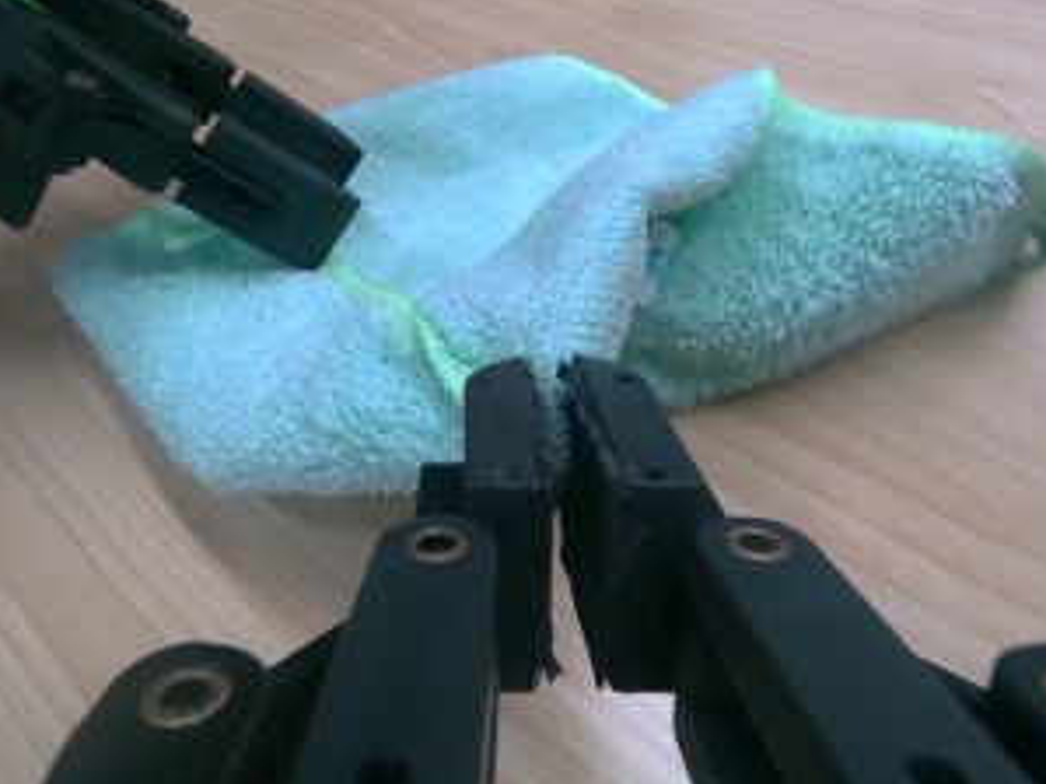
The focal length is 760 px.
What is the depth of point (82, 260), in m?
0.22
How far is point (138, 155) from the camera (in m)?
0.17
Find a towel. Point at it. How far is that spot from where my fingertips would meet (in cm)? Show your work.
Where the fingertips would meet: at (544, 435), depth ~ 11.2 cm
Towel: at (701, 239), depth ~ 17.9 cm
Ahead = object depth - fingertip depth = 17.9 - 11.2 = 6.7 cm
Right of the fingertips ~ 4.3 cm
Down from the fingertips ~ -4.1 cm
Distance = sqrt(ahead**2 + right**2 + down**2) = sqrt(6.7**2 + 4.3**2 + (-4.1)**2) = 9.0 cm
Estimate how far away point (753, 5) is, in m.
0.31
